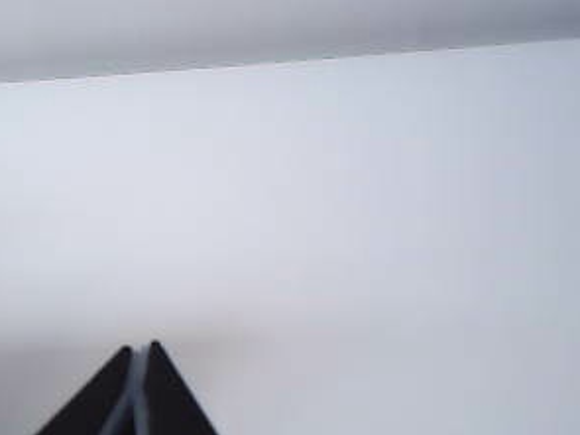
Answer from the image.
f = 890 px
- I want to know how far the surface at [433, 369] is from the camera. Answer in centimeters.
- That's 29.2 centimeters.
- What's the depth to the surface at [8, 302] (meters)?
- It's about 0.337 meters away.
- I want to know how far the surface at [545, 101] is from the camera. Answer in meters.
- Close to 0.471 meters.
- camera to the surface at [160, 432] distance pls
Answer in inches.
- That's 4.2 inches.
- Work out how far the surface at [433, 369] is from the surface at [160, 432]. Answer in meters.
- Somewhere around 0.196 meters.
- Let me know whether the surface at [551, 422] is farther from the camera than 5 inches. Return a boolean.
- True
